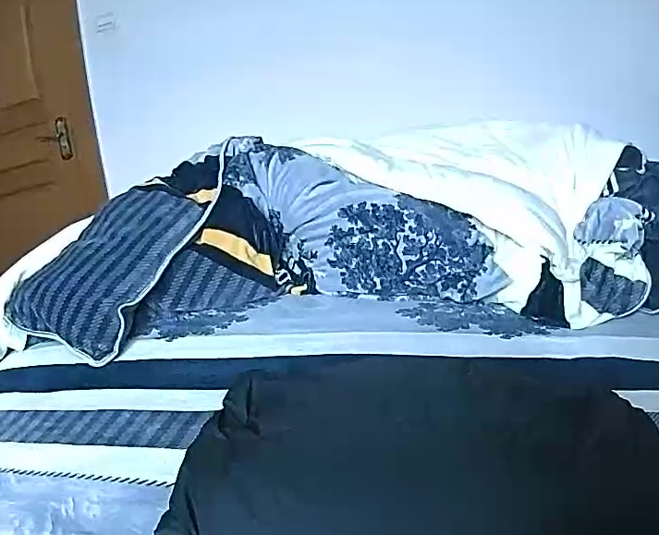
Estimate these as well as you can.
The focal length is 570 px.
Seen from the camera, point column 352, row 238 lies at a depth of 114 cm.
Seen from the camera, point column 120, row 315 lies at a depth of 103 cm.
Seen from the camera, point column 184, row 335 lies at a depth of 107 cm.
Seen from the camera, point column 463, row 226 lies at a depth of 109 cm.
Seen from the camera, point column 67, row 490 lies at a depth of 64 cm.
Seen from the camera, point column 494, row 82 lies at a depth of 206 cm.
